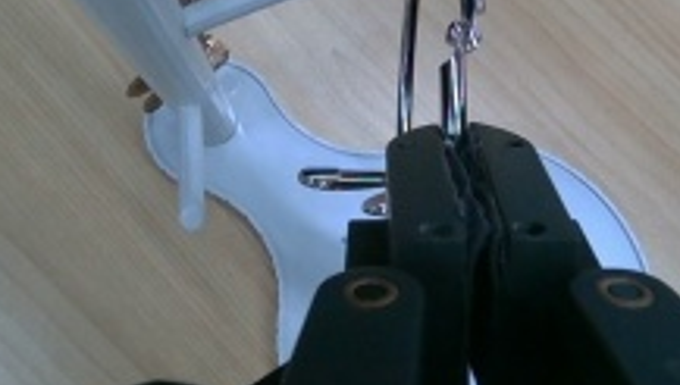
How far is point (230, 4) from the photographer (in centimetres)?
16.8

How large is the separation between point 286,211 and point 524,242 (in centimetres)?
22.2

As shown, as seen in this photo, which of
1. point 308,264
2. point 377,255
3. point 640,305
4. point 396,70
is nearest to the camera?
point 640,305

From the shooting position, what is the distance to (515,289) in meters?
0.081

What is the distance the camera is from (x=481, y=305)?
86 mm

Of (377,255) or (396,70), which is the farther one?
(396,70)

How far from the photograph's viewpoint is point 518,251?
0.263 feet

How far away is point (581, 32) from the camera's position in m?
0.323

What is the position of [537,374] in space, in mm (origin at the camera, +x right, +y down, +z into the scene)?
(24, 22, 82)

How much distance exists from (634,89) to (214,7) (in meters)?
0.231

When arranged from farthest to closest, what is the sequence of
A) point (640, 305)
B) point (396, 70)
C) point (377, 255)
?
point (396, 70)
point (377, 255)
point (640, 305)

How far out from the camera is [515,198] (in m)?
0.090

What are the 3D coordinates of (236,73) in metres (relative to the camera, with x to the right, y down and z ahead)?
(-0.045, -0.053, 0.304)

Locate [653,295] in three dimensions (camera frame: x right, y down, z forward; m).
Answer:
(0.033, 0.011, 0.071)

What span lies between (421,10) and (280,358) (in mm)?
171

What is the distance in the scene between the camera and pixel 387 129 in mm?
316

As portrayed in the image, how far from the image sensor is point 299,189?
300 millimetres

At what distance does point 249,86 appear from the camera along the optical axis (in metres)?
0.304

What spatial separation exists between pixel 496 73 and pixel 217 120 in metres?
0.138

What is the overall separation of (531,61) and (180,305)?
0.197 metres

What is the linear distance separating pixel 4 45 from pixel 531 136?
0.801 ft

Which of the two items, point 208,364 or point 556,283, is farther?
point 208,364

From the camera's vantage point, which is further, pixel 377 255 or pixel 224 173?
pixel 224 173
